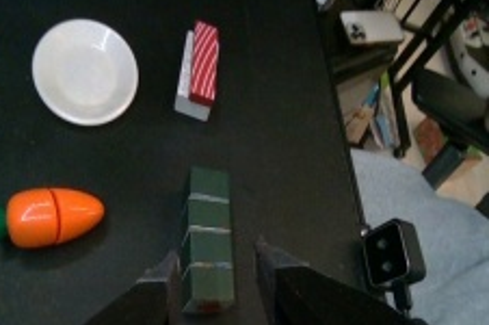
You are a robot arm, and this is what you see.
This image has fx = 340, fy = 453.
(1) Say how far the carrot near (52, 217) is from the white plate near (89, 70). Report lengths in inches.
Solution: 5.8 inches.
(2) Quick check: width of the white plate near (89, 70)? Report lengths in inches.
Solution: 4.1 inches.
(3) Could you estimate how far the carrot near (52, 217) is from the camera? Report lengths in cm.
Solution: 27.3 centimeters.
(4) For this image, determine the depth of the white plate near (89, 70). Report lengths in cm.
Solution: 36.4 centimeters.
